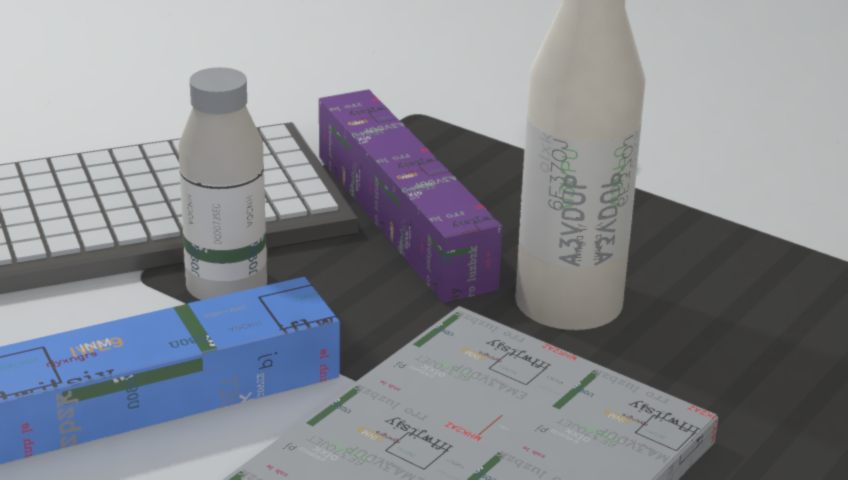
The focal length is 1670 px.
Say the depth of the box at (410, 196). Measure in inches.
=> 37.2 inches
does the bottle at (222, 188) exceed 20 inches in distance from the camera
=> yep
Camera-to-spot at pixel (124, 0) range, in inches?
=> 50.8 inches
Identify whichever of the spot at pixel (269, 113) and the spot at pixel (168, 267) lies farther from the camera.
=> the spot at pixel (269, 113)
